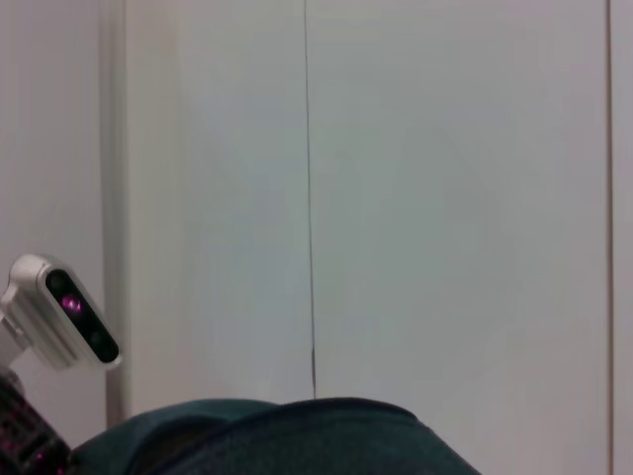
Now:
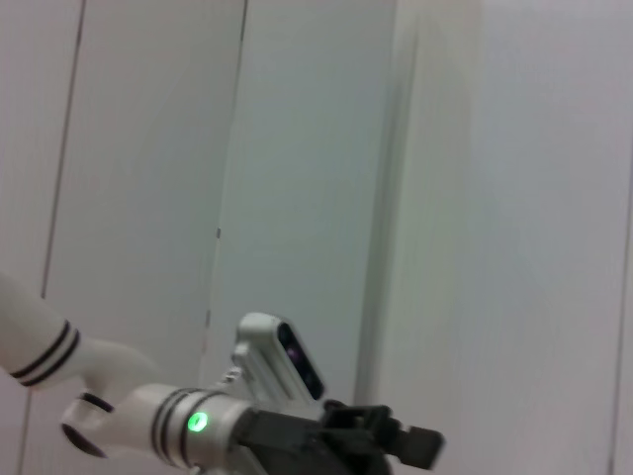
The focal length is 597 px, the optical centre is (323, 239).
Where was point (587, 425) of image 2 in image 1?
[291, 318]
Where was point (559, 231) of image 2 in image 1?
[259, 155]
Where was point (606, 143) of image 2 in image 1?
[286, 74]
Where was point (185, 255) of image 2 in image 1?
out of view
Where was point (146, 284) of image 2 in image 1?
out of view
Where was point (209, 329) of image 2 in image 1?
out of view
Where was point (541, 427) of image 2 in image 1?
[259, 328]
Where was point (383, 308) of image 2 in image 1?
[122, 246]
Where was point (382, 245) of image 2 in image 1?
[113, 183]
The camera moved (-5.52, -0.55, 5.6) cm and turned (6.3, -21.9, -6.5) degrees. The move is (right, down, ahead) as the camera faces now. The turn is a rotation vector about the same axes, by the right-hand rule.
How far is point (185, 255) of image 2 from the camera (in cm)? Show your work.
In image 1: out of view, so can't triangulate
Depth ≈ 140.4 cm
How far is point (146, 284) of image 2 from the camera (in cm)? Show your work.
In image 1: out of view, so can't triangulate
Depth ≈ 139.8 cm
